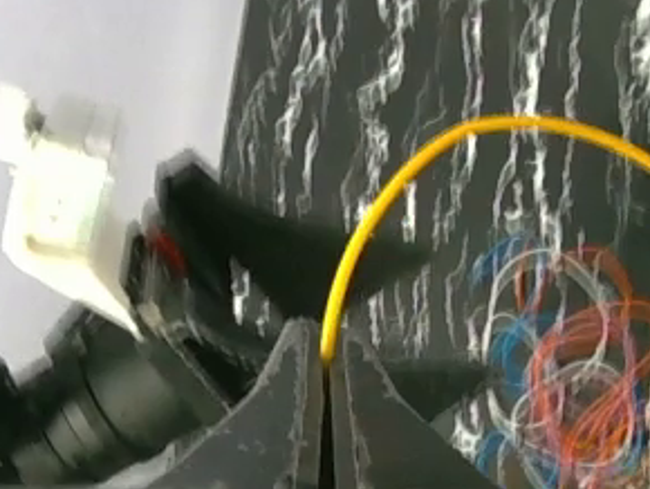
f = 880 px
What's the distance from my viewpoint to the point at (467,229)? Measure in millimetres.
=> 709 millimetres.
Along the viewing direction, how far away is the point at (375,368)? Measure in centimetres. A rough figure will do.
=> 12 centimetres.
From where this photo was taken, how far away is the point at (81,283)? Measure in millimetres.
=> 296 millimetres.
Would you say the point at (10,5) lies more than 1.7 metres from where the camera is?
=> No.
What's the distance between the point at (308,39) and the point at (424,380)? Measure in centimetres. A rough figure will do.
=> 64 centimetres.
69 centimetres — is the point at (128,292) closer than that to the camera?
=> Yes.
